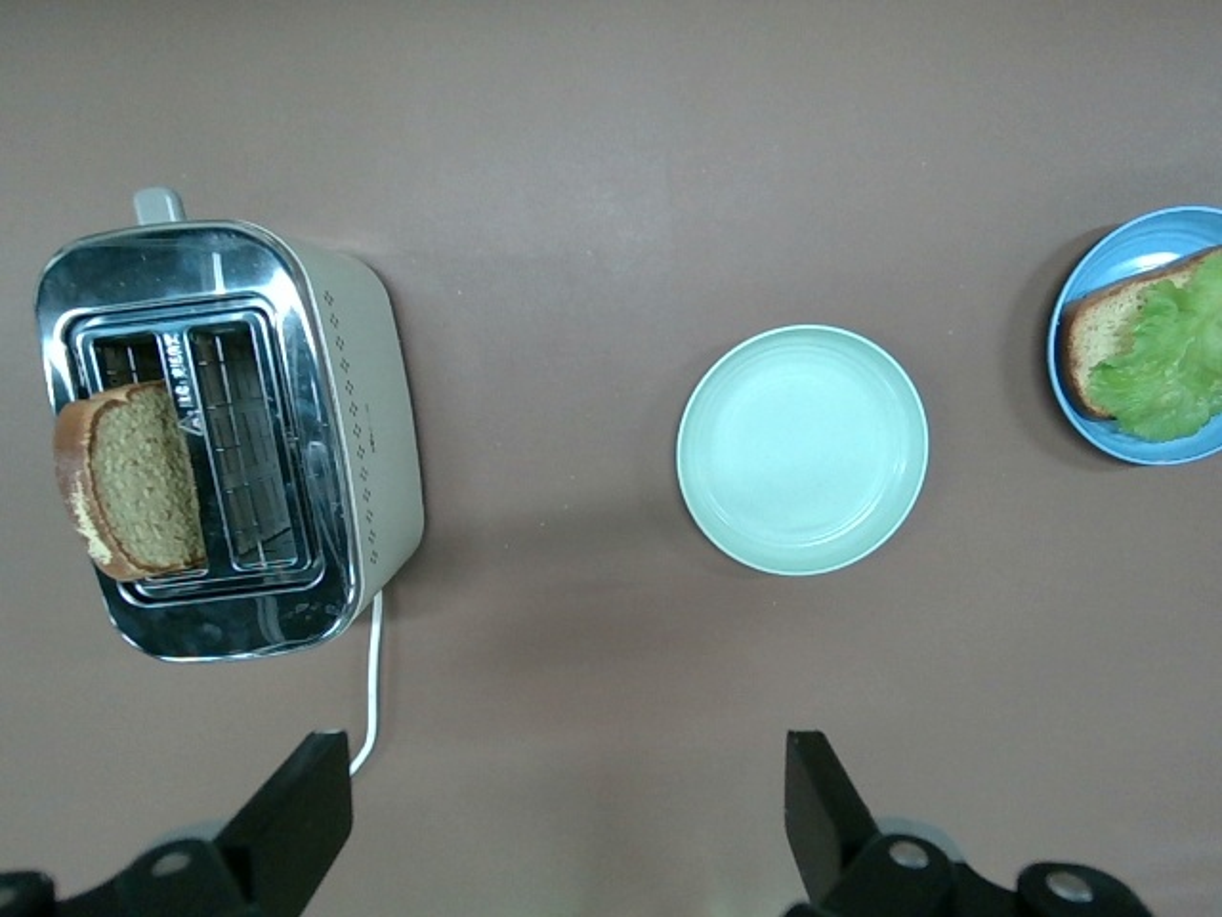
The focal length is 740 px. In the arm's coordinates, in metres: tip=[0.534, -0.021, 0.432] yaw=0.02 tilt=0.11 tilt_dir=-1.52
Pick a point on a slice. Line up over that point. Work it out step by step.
Slice: pixel (125, 476)
Spot straight below the gripper: (602, 438)
Gap right in the picture: about -0.249 m
Gap up in the picture: about 0.018 m (measured in the arm's xy plane; from this camera angle, the point appears below the landing spot)
Picture right, in the arm's axes = (cos(yaw), sin(yaw)) = (cos(0.02), sin(0.02)) = (1.000, 0.020)
Picture up, in the arm's axes = (-sin(yaw), cos(yaw)) = (-0.020, 1.000)
Move = gap right * picture right + gap up * picture up = -0.249 * (1.000, 0.020) + 0.018 * (-0.020, 1.000) = (-0.249, 0.013) m
New position = tip + move = (0.534, -0.021) + (-0.249, 0.013) = (0.285, -0.008) m
Distance to move = sqrt((-0.249)^2 + 0.013^2) = 0.249 m
Lined up before moving (within 0.02 m)? 0.249 >= 0.02, so no
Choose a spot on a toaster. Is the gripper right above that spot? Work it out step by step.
Toaster: pixel (270, 335)
Spot straight below the gripper: (602, 438)
Gap right in the picture: about -0.176 m
Gap up in the picture: about 0.090 m
Picture right, in the arm's axes = (cos(yaw), sin(yaw)) = (cos(0.02), sin(0.02)) = (1.000, 0.020)
Picture up, in the arm's axes = (-sin(yaw), cos(yaw)) = (-0.020, 1.000)
Move = gap right * picture right + gap up * picture up = -0.176 * (1.000, 0.020) + 0.090 * (-0.020, 1.000) = (-0.178, 0.086) m
New position = tip + move = (0.534, -0.021) + (-0.178, 0.086) = (0.356, 0.065) m
Distance to move = sqrt((-0.178)^2 + 0.086^2) = 0.198 m
Lined up (within 0.02 m)? 0.198 >= 0.02, so no
